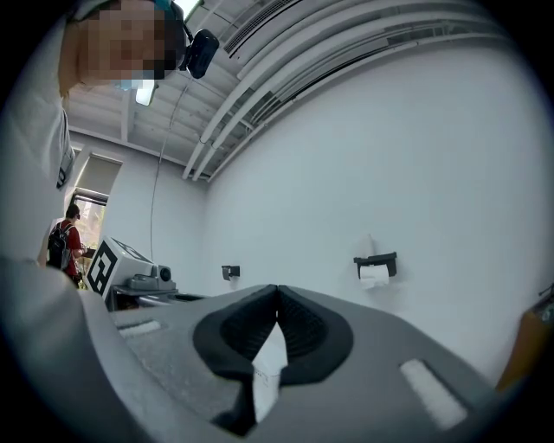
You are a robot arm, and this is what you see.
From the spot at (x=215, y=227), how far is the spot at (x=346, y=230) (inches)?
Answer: 62.1 in.
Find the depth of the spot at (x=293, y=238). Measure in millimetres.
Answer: 829 mm.
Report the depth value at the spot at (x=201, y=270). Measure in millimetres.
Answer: 1804 mm.
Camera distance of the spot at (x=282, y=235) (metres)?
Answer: 0.889 m.
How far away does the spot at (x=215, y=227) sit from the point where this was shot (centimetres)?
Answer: 166.3 cm.
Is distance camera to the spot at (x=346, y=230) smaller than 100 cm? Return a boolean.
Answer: True
